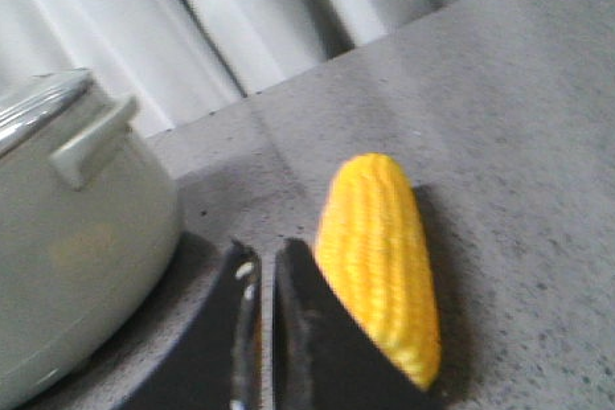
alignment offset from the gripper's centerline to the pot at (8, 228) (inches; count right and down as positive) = (-5.3, 4.4)
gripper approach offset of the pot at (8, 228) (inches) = 8.5
